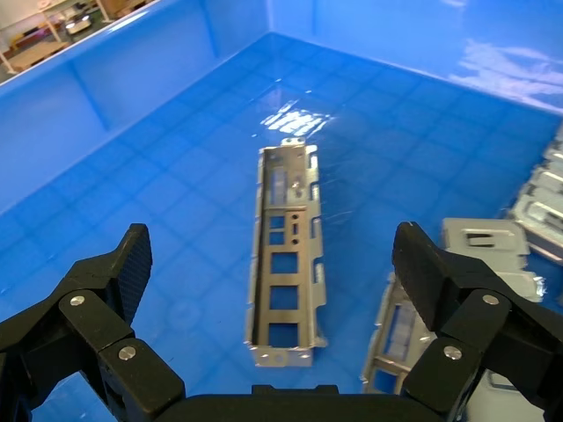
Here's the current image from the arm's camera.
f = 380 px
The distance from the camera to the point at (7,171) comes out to 254 millimeters.
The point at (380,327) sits 181 millimeters from the camera.
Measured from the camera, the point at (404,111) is 291 millimeters away.
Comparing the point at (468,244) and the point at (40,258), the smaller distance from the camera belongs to the point at (468,244).
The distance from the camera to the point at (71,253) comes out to 235 millimeters.
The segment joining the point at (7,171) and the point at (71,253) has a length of 83 millimeters.
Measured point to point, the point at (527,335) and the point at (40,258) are 255 millimeters apart.
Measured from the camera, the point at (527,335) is 104 millimeters away.
